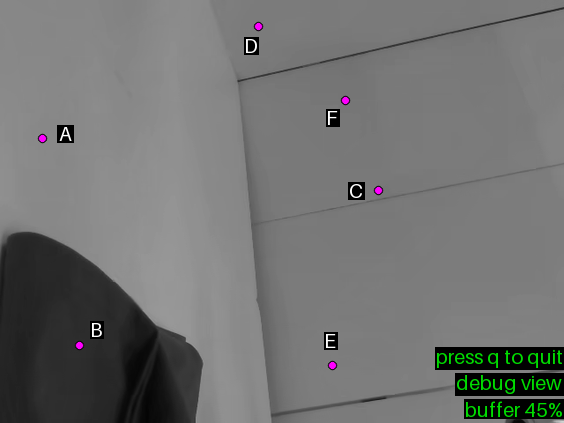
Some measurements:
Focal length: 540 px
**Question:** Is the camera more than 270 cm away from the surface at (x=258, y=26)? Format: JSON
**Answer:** {"estimate": false}

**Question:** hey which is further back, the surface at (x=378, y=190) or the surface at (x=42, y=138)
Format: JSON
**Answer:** {"estimate": "surface at (x=378, y=190)"}

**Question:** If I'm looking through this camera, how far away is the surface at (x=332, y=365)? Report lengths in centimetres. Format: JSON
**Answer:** {"estimate_cm": 97.1}

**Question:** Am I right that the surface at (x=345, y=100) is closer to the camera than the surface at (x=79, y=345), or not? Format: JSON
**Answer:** {"estimate": false}

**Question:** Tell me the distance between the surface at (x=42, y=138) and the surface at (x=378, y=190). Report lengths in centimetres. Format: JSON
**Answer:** {"estimate_cm": 84.2}

